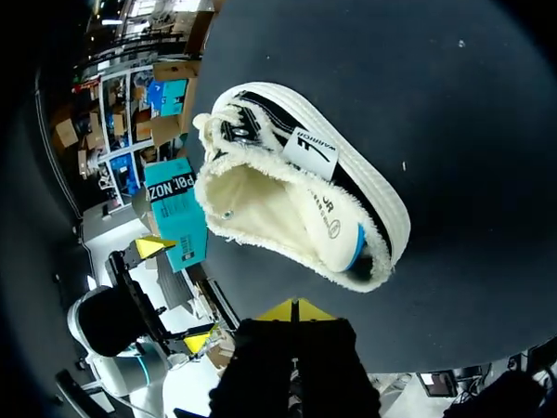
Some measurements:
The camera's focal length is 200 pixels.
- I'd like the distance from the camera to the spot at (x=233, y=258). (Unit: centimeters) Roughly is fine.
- Roughly 46 cm from the viewpoint.
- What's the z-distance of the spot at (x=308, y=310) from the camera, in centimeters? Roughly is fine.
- About 9 cm from the camera.
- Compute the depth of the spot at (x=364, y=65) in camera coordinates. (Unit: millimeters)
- I'd say 112 mm.
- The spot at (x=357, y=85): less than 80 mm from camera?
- No
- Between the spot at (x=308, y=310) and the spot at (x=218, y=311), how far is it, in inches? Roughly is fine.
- That's roughly 55 in.
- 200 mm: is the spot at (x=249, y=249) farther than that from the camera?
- Yes
